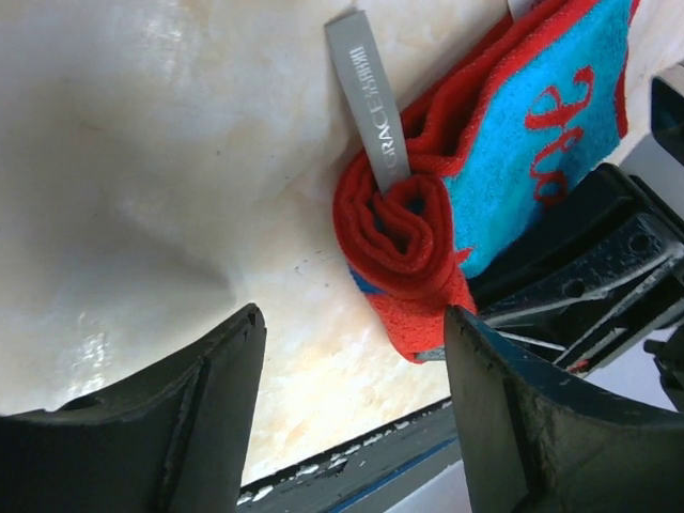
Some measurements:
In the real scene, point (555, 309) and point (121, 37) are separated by 21.1cm, point to point.
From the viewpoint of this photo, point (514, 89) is 16.8cm away.
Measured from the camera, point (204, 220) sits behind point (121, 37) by 3.6cm.
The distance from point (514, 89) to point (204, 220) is 12.0cm.
